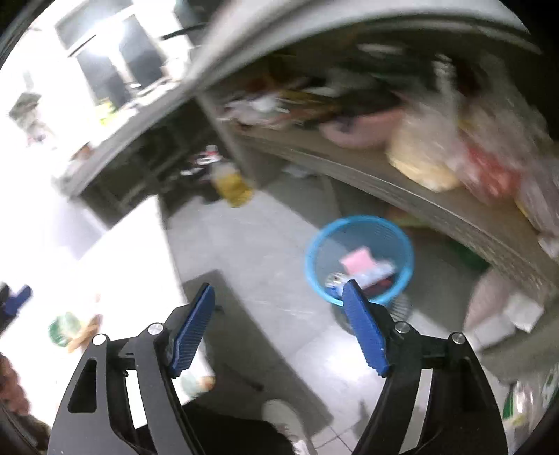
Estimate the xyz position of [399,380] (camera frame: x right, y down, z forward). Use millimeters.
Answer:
(39, 48, 48)

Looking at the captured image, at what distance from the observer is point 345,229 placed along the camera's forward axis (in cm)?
56.1

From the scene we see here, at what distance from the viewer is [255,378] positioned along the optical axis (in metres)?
0.561

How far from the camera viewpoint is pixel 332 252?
1.865 ft

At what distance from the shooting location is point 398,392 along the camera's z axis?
1.74 inches

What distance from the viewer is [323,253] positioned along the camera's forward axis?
1.853 feet

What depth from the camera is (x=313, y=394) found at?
472 millimetres

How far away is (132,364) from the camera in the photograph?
0.061 m

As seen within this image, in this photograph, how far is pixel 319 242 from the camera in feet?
1.844

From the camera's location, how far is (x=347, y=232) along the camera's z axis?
56.3 centimetres
